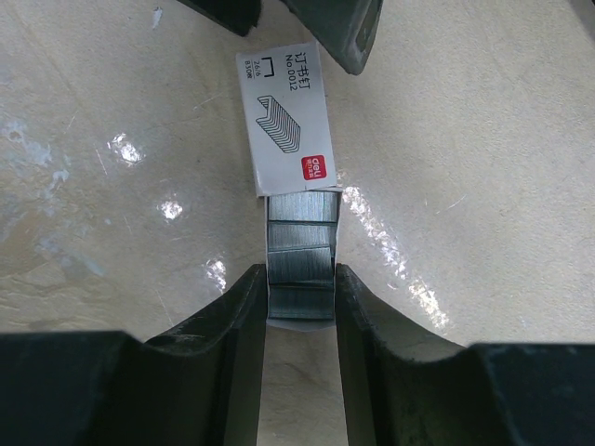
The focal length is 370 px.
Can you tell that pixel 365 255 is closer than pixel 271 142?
No

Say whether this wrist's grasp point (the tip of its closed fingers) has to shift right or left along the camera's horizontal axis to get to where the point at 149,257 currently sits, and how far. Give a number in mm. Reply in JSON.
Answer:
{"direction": "left", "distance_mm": 62}

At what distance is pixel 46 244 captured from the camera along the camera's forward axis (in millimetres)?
146

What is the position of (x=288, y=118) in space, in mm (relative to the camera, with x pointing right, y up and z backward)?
(-6, 40, -133)

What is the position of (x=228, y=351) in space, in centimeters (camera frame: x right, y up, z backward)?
(-1.5, -2.4, -7.0)

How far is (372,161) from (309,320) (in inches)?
2.75

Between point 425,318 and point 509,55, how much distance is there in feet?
0.388

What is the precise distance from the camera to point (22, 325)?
0.482 ft

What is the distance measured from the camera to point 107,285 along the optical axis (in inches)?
5.85

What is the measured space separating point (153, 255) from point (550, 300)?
0.571ft

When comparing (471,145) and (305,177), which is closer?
(305,177)

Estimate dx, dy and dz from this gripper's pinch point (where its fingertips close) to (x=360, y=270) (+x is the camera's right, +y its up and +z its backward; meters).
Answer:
(0.025, 0.000, -0.006)

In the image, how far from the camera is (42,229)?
0.145m

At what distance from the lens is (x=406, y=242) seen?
0.512 feet

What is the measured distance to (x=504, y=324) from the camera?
162 mm

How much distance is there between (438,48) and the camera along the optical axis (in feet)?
0.498

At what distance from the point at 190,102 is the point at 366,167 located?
0.251 feet

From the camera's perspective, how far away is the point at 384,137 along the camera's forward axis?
0.153m

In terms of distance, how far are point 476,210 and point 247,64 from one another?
111 millimetres

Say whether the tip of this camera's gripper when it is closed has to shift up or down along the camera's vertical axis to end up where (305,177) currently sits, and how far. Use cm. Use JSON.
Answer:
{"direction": "up", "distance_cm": 3.7}

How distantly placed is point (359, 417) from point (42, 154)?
150 millimetres

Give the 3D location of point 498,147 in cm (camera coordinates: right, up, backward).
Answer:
(8.3, 3.5, -15.6)

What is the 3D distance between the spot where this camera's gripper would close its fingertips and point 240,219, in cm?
3.3

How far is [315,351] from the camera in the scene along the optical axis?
0.156m
